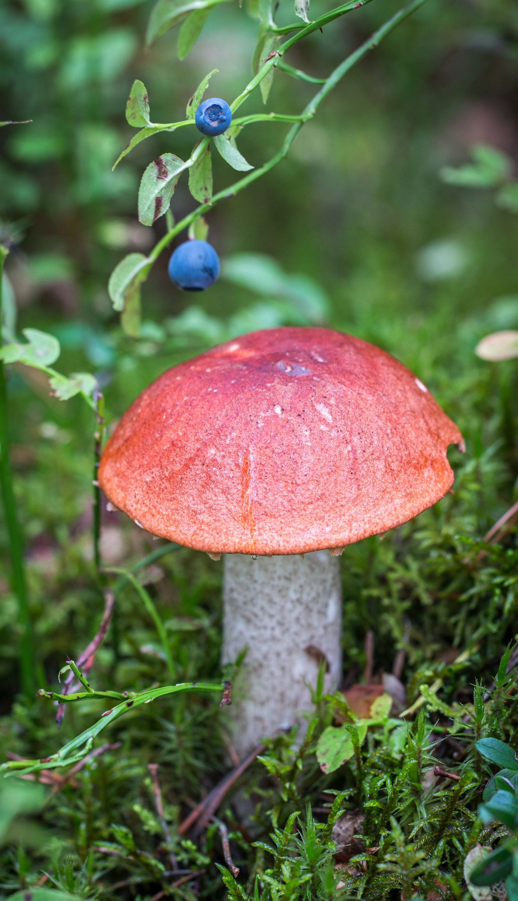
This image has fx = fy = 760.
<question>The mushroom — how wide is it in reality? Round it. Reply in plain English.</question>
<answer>The estimated width of the mushroom is 7 centimeters.</answer>
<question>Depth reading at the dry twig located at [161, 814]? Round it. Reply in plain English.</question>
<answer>The z-distance from the camera to the dry twig located at [161, 814] is 14 centimeters.</answer>
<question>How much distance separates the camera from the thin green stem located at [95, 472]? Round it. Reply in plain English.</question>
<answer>The thin green stem located at [95, 472] has a depth from the camera of 14 centimeters.</answer>
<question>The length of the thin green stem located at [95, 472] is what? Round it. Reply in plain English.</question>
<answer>Physically, the thin green stem located at [95, 472] is about 3 centimeters in length.</answer>
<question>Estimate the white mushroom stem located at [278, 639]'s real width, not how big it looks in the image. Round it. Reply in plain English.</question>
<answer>From the image, the width of the white mushroom stem located at [278, 639] is estimated at 2 centimeters.</answer>
